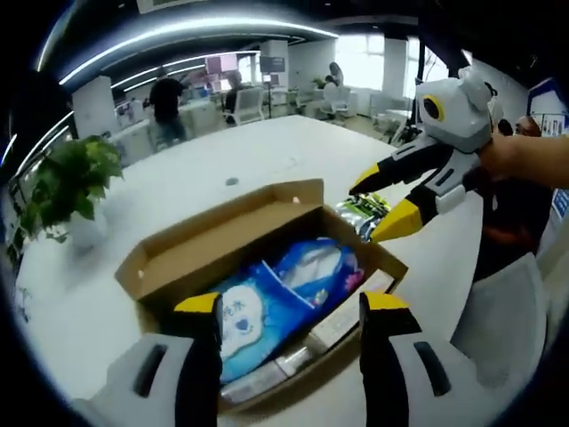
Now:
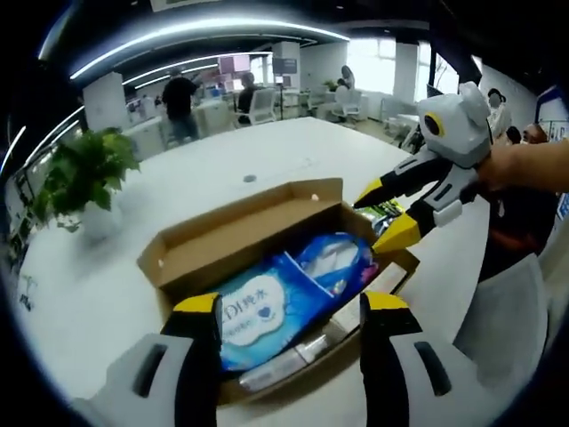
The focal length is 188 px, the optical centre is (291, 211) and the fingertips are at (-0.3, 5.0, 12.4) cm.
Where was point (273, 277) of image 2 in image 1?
[250, 287]
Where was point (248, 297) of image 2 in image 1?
[225, 309]
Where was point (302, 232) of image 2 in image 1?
[282, 238]
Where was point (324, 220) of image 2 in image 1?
[304, 225]
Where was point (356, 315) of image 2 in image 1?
[337, 327]
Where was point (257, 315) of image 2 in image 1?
[235, 327]
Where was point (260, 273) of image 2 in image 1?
[237, 283]
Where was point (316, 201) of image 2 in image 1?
[298, 204]
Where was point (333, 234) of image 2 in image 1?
[315, 240]
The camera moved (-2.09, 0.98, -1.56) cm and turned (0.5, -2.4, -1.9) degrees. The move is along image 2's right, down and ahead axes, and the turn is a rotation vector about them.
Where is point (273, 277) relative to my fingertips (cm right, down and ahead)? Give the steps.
Match in image 1: (250, 287)
Lens distortion: too large to triangulate
Depth ≈ 23.5 cm
Right of the camera ≈ -2.4 cm
Down from the camera ≈ 8.5 cm
Offset = (right, down, depth) - fingertips = (-2.4, 8.5, 23.5) - (-0.3, 5.0, 12.4) = (-2.1, 3.5, 11.1) cm
Is that point where the fingertips would close? no
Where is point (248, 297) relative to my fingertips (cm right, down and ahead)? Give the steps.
Match in image 1: (225, 309)
Lens distortion: too large to triangulate
Depth ≈ 21.4 cm
Right of the camera ≈ -5.4 cm
Down from the camera ≈ 10.7 cm
Offset = (right, down, depth) - fingertips = (-5.4, 10.7, 21.4) - (-0.3, 5.0, 12.4) = (-5.1, 5.7, 9.0) cm
Is that point where the fingertips would close? no
